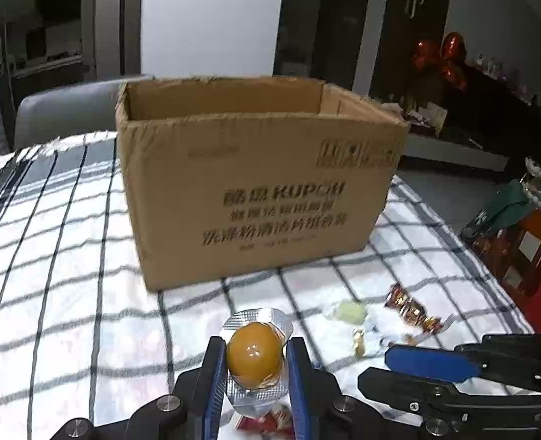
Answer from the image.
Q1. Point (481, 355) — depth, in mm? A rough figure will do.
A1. 130

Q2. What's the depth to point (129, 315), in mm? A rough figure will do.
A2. 227

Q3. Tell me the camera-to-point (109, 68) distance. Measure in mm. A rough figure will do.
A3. 1206

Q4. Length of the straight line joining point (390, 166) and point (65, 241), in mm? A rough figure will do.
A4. 346

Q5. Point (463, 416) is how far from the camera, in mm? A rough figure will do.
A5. 84

